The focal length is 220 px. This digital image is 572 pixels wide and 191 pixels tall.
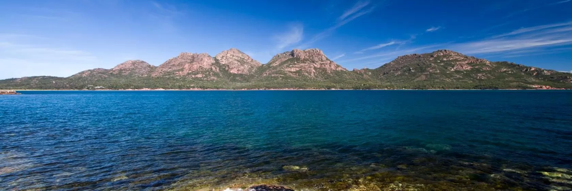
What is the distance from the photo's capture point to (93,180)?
1703 cm

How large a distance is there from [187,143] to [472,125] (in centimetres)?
5095

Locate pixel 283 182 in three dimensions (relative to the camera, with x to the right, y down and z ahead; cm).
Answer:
(-19, 653, 1669)

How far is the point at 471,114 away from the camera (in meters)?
59.9

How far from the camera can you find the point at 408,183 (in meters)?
16.5

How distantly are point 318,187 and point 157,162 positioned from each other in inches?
625

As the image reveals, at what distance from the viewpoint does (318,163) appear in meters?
21.2

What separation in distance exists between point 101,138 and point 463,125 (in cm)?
6187

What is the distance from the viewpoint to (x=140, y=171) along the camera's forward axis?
19.1m

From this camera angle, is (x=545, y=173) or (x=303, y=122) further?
(x=303, y=122)

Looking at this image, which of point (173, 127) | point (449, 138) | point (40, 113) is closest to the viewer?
point (449, 138)

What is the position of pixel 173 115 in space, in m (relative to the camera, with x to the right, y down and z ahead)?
(-29.55, 5.30, 58.00)

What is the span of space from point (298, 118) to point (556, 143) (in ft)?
133

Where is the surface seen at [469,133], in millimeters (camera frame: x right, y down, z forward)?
(29173, 6041, 35250)

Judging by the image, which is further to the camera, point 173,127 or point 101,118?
point 101,118

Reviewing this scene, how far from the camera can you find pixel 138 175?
18109 mm

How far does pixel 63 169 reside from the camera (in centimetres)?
1952

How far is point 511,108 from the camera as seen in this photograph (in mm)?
70562

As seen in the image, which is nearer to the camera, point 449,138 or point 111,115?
point 449,138

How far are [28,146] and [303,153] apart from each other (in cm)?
3332

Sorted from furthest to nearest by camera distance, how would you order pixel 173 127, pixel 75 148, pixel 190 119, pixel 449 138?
pixel 190 119, pixel 173 127, pixel 449 138, pixel 75 148

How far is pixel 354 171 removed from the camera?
19078mm

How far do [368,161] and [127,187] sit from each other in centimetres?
2038
